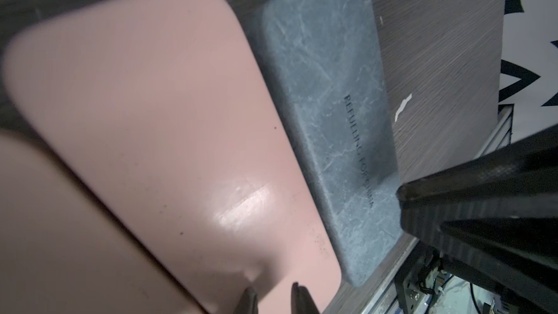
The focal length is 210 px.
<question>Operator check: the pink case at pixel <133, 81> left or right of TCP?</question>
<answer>Left!</answer>
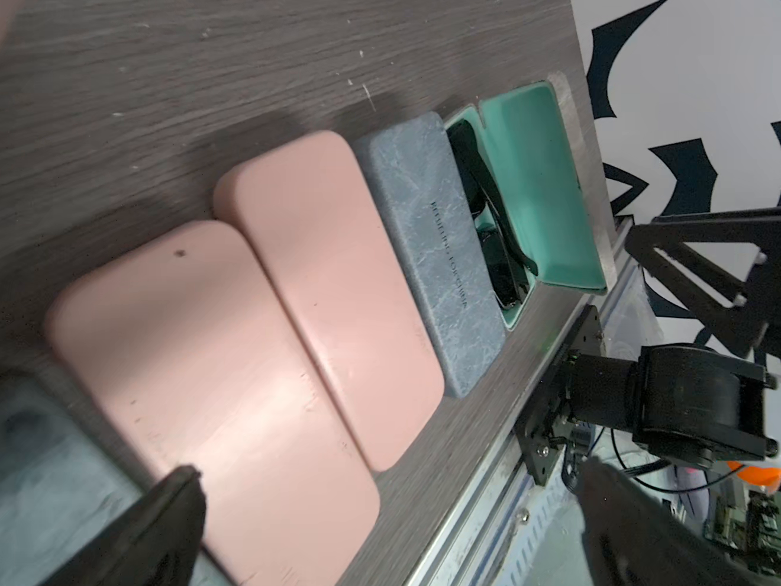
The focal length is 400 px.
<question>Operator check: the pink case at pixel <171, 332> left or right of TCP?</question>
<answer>Left!</answer>
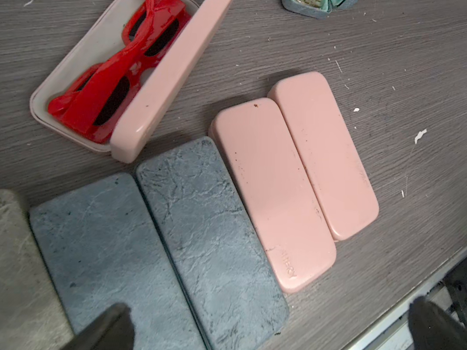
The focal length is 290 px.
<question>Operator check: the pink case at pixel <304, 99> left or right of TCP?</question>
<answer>Right!</answer>
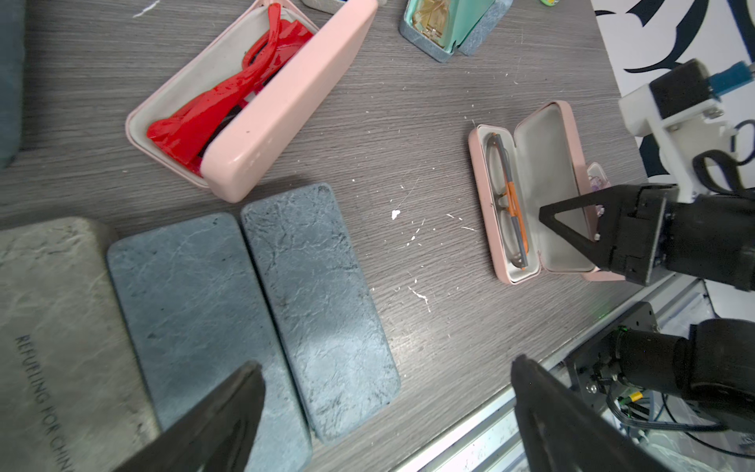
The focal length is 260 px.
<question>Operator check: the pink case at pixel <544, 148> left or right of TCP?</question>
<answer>Right!</answer>
